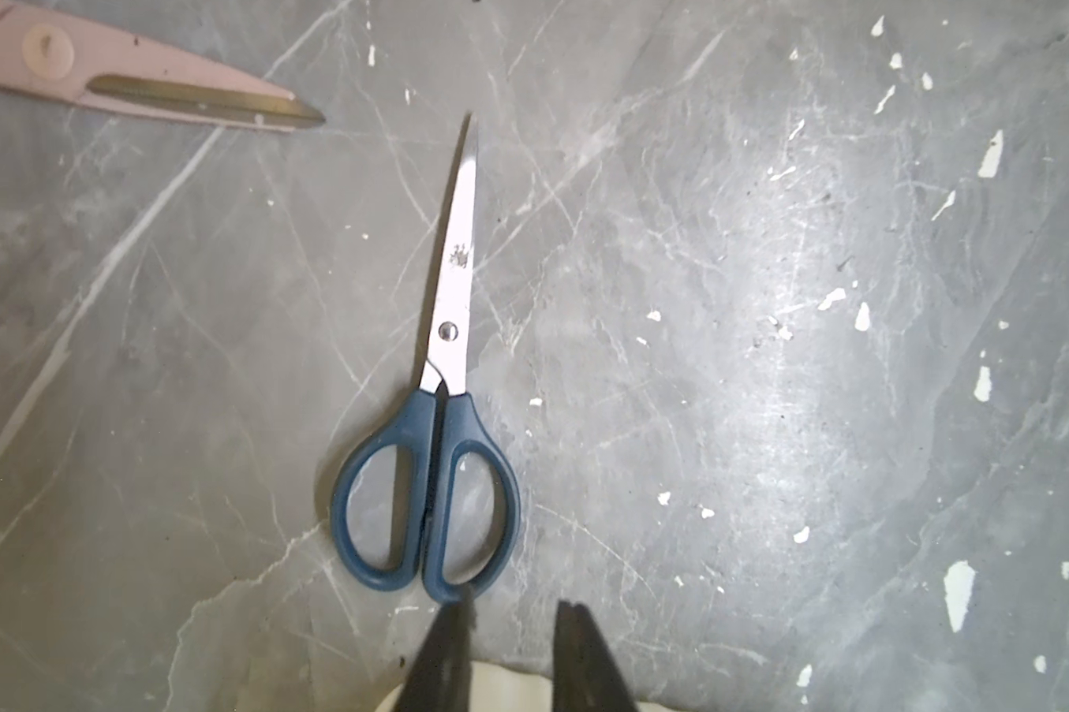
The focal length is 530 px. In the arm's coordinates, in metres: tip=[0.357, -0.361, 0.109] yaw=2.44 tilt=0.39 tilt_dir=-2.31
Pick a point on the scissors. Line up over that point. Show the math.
Scissors: pixel (435, 429)
Spot straight below the gripper: (500, 457)
Offset right in the image ≈ -0.024 m
Offset up in the image ≈ 0.010 m
Image right, in the arm's axes = (cos(yaw), sin(yaw)) = (cos(2.44), sin(2.44)) = (-0.764, 0.645)
Image up, in the arm's axes = (-sin(yaw), cos(yaw)) = (-0.645, -0.764)
Move = offset right · image right + offset up · image up = -0.024 · (-0.764, 0.645) + 0.010 · (-0.645, -0.764) = (0.012, -0.023) m
New position = tip + move = (0.357, -0.361) + (0.012, -0.023) = (0.369, -0.384) m
Length of the move = √(0.012² + (-0.023)²) = 0.026 m
Lined up already (within 0.02 m)? 0.026 ≥ 0.02, so no
